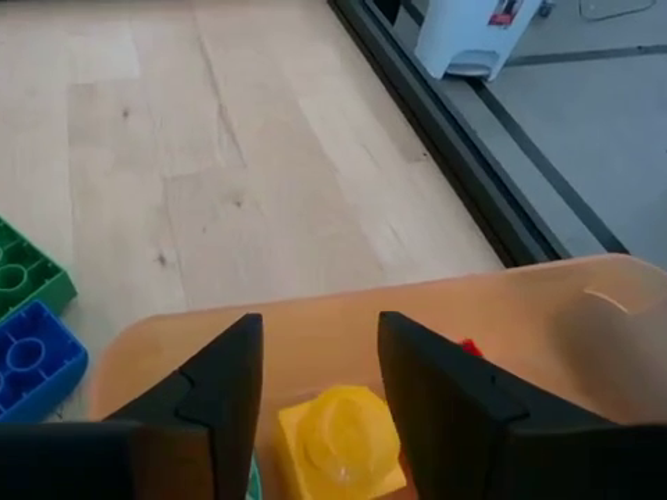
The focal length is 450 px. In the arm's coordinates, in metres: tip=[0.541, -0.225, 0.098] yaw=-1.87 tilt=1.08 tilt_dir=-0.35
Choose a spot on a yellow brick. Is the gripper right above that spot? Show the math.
Yellow brick: at (341, 438)
Where the gripper would land: (299, 393)
Gap right in the picture ≈ 0.009 m
Gap up in the picture ≈ -0.017 m
Picture right, in the arm's axes = (cos(yaw), sin(yaw)) = (cos(-1.87), sin(-1.87)) = (-0.295, -0.956)
Picture up, in the arm's axes = (-sin(yaw), cos(yaw)) = (0.956, -0.295)
Move = gap right · picture right + gap up · picture up = 0.009 · (-0.295, -0.956) + (-0.017) · (0.956, -0.295) = (-0.019, -0.004) m
Goal = tip + move = (0.541, -0.225) + (-0.019, -0.004) = (0.522, -0.229) m
Length of the move = √((-0.019)² + (-0.004)²) = 0.019 m
Lined up (within 0.02 m)? 0.019 < 0.02, so yes
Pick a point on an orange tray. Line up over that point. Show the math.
Orange tray: at (552, 299)
Where the gripper would land: (299, 393)
Gap right in the picture ≈ 0.096 m
Gap up in the picture ≈ 0.038 m
Picture right, in the arm's axes = (cos(yaw), sin(yaw)) = (cos(-1.87), sin(-1.87)) = (-0.295, -0.956)
Picture up, in the arm's axes = (-sin(yaw), cos(yaw)) = (0.956, -0.295)
Move = gap right · picture right + gap up · picture up = 0.096 · (-0.295, -0.956) + 0.038 · (0.956, -0.295) = (0.008, -0.103) m
Goal = tip + move = (0.541, -0.225) + (0.008, -0.103) = (0.549, -0.328) m
Length of the move = √(0.008² + (-0.103)²) = 0.103 m
Lined up before the move (within 0.02 m)? 0.103 ≥ 0.02, so no
